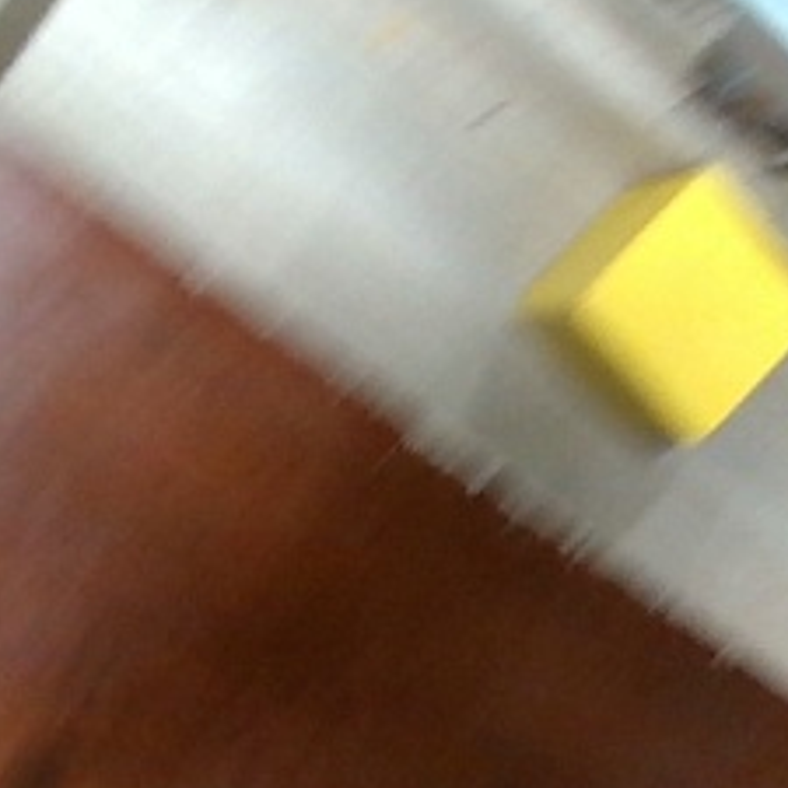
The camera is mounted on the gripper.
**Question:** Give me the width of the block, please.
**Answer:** Approx. 64 millimetres

